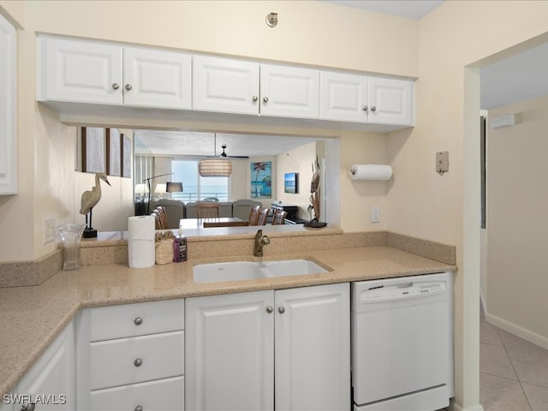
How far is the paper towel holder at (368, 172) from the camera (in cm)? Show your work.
Endpoints: (349, 172), (392, 172)
Actual span ~ 30.7 cm
Apparent span = 392 - 349 = 43 px
Focal length ~ 310 px
Distance = focal length * actual span / apparent span = 310 * 30.7 / 43 = 221.3 cm
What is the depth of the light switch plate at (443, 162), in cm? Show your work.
Endpoints: (442, 151), (442, 174)
Actual span ~ 13.7 cm
Apparent span = 174 - 151 = 23 px
Distance = focal length * actual span / apparent span = 310 * 13.7 / 23 = 184.7 cm
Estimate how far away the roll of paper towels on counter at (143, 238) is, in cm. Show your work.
Endpoints: (141, 216), (141, 268)
Actual span ~ 28.8 cm
Apparent span = 268 - 216 = 52 px
Distance = focal length * actual span / apparent span = 310 * 28.8 / 52 = 171.7 cm
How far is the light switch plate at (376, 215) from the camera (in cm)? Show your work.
Endpoints: (375, 206), (375, 222)
Actual span ~ 12.8 cm
Apparent span = 222 - 206 = 16 px
Distance = focal length * actual span / apparent span = 310 * 12.8 / 16 = 248.0 cm
